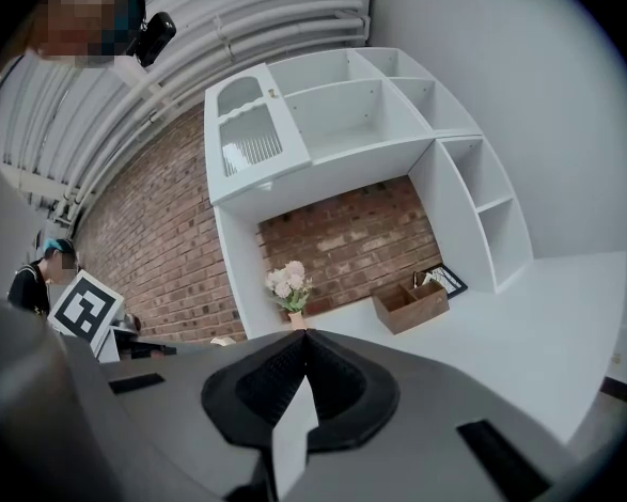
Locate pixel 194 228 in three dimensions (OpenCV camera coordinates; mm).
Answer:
(-640, -125, 744)

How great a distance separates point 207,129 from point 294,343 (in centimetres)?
69.3

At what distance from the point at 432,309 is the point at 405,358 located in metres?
0.46

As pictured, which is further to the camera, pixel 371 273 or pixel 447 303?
pixel 371 273

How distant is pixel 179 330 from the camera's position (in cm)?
70.5

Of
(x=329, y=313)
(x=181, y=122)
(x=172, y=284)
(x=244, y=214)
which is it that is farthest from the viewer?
(x=181, y=122)

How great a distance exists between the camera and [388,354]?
6.9 centimetres

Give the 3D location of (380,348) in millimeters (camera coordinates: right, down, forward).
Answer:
(36, 52, 75)

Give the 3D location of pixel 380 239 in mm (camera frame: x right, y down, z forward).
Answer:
(290, -48, 667)

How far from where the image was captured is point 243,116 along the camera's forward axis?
1.379ft

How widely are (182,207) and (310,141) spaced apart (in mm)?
805

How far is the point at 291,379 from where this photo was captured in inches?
3.38

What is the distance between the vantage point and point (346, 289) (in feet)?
2.16

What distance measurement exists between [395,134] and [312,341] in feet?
2.47

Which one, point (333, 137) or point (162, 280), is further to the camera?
point (162, 280)

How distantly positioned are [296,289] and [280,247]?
0.30 meters

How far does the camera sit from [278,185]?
430mm

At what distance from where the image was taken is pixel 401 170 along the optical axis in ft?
1.84

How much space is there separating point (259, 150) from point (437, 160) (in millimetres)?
558

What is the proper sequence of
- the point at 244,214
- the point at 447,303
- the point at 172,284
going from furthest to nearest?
the point at 172,284, the point at 244,214, the point at 447,303

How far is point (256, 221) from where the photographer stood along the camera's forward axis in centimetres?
62.7

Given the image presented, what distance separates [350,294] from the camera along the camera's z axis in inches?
25.78

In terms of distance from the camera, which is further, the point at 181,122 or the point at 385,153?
the point at 181,122
